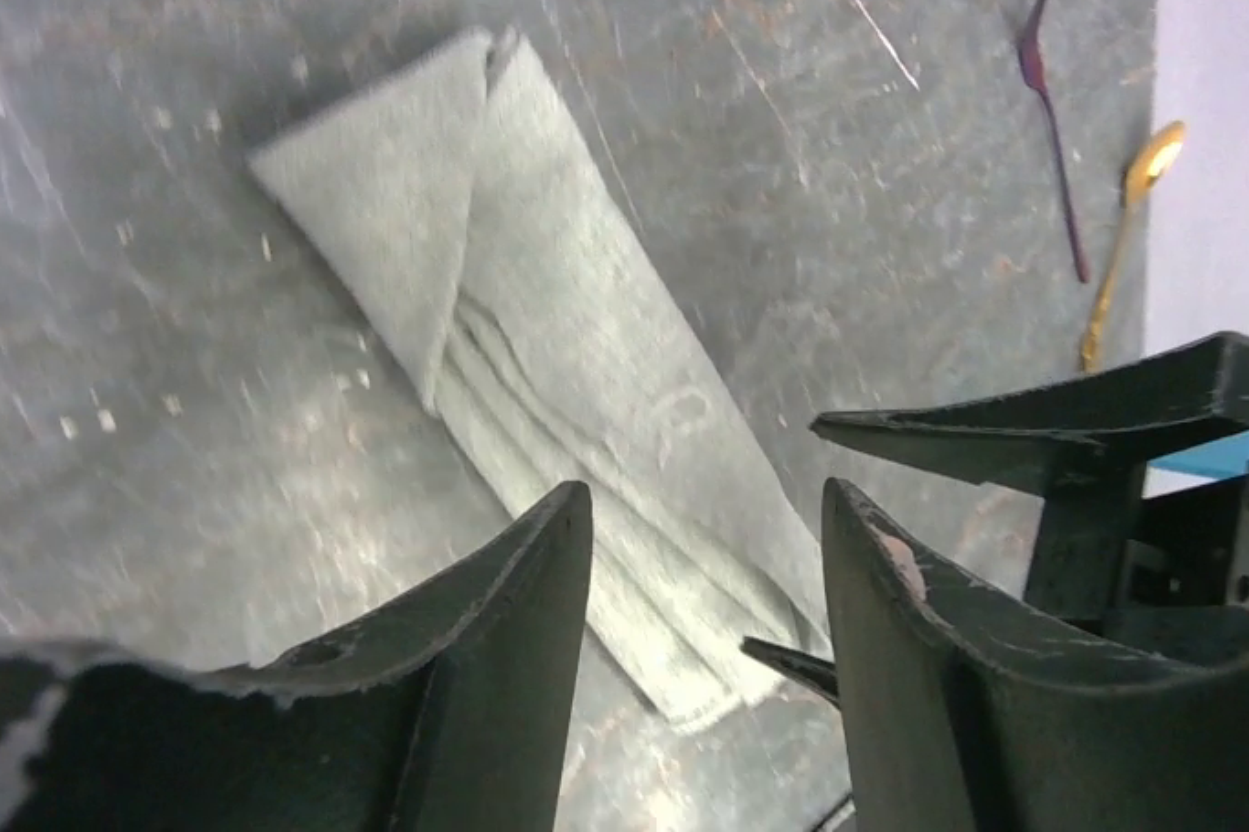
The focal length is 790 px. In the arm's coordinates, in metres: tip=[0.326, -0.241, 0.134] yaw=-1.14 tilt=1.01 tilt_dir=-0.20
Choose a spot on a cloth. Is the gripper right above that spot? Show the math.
Cloth: at (434, 181)
Spot straight below the gripper: (421, 420)
Error right in the picture ≈ -0.004 m
Error up in the picture ≈ 0.069 m
Picture right, in the arm's axes = (cos(yaw), sin(yaw)) = (cos(-1.14), sin(-1.14)) = (0.418, -0.909)
Picture up, in the arm's axes = (-sin(yaw), cos(yaw)) = (0.909, 0.418)
Move = error right × picture right + error up × picture up = -0.004 × (0.418, -0.909) + 0.069 × (0.909, 0.418) = (0.061, 0.032) m
Target = tip + move = (0.326, -0.241) + (0.061, 0.032) = (0.387, -0.209) m
Distance to move = √(0.061² + 0.032²) = 0.069 m
Lined up (within 0.02 m)? 0.069 ≥ 0.02, so no
